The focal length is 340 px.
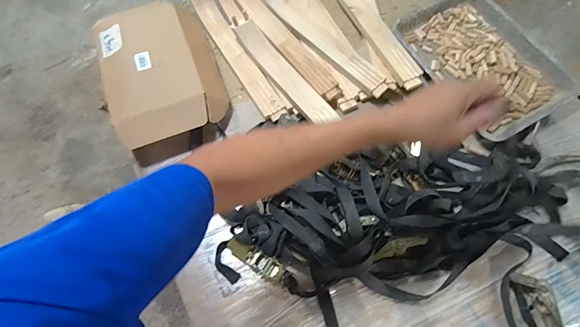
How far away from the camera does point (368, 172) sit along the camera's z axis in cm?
68.5

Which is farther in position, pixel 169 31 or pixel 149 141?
pixel 169 31

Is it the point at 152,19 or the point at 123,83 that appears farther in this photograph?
the point at 152,19

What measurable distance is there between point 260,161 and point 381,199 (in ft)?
1.310

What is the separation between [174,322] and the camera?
51.80 inches

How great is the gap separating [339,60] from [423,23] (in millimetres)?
274

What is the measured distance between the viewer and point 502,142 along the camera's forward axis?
0.747 metres

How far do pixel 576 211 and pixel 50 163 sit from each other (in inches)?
73.60

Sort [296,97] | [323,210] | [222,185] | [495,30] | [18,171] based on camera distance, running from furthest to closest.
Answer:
[18,171], [495,30], [296,97], [323,210], [222,185]

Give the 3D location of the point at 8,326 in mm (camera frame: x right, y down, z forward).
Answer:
(-137, 79, 168)

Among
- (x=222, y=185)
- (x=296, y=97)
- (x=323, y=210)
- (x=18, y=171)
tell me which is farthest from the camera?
(x=18, y=171)

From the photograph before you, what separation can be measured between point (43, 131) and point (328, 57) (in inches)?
57.07

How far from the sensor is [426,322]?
631 millimetres

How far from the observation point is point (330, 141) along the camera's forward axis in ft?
1.237

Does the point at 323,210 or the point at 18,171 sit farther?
the point at 18,171

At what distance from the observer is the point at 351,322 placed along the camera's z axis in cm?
63.1

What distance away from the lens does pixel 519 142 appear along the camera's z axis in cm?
75.5

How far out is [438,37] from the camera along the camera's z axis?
0.854 meters

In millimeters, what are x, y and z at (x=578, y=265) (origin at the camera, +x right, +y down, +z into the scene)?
(565, 198, 671)

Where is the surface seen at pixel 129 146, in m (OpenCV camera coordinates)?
(-0.326, -0.036, 0.684)

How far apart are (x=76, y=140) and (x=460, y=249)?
1635mm

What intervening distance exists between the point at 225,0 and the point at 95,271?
824 millimetres

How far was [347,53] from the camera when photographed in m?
0.803
